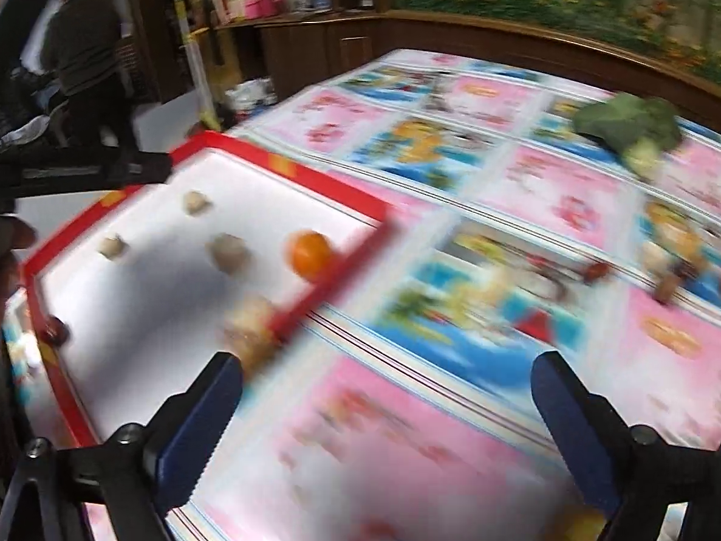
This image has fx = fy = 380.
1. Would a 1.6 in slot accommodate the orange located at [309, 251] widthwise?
yes
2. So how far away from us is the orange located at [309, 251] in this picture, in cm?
22.7
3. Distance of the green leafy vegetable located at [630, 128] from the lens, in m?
0.305
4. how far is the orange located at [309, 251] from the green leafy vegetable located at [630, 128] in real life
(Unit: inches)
13.0
